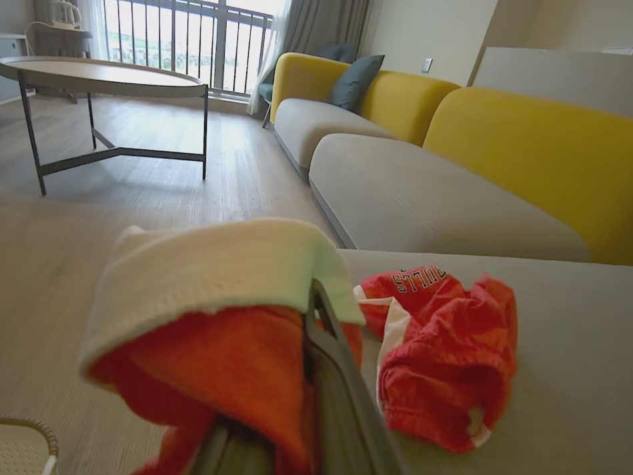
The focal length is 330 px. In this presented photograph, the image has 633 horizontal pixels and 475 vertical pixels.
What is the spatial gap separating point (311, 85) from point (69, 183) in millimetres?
1926

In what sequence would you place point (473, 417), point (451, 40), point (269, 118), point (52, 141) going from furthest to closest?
point (269, 118) → point (451, 40) → point (52, 141) → point (473, 417)

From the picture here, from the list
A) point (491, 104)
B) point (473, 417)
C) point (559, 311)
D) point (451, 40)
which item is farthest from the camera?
point (451, 40)

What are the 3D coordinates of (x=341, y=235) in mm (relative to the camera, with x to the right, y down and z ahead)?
(93, -6, 1267)

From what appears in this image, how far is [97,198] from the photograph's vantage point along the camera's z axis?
1.279 metres

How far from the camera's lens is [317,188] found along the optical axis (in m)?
1.537

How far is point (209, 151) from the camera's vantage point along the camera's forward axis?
82.05 inches

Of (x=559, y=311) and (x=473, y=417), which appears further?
(x=559, y=311)

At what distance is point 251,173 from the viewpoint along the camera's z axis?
6.122 ft

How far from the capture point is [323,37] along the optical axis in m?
3.212

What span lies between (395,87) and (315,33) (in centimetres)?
163.9

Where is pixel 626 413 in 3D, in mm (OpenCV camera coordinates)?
(305, 174, 332)

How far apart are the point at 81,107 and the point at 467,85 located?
9.130 ft

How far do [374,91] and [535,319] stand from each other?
213.5 cm

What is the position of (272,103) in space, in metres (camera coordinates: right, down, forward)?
(-0.372, -1.140, 2.772)

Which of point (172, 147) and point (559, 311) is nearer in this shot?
point (559, 311)

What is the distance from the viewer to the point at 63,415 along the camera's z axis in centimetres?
56.3

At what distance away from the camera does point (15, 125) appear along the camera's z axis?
1858 millimetres

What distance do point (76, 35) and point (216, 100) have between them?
1.261 metres

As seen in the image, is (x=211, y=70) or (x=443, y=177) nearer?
(x=443, y=177)

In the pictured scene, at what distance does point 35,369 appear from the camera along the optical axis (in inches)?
24.60

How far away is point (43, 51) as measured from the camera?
7.204 ft

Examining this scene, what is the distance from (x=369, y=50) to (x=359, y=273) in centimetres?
326.0
